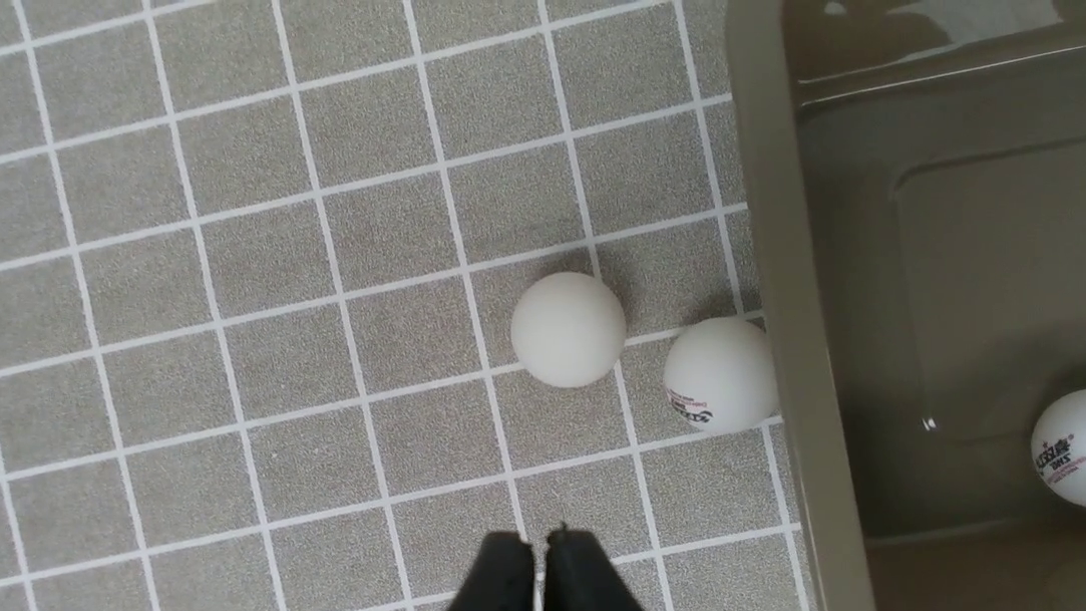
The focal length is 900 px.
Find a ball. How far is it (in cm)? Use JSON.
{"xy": [569, 314], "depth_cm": 30.1}
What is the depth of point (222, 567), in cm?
34.2
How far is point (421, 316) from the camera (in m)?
0.334
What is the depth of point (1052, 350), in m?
0.319
